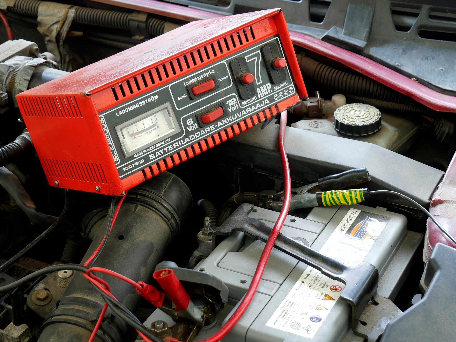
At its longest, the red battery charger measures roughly 247 mm.
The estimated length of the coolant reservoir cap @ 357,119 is 49 mm.
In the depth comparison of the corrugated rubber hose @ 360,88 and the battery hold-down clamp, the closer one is the battery hold-down clamp.
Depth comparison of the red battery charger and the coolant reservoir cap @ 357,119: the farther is the coolant reservoir cap.
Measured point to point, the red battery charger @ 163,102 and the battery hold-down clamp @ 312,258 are 187 mm apart.
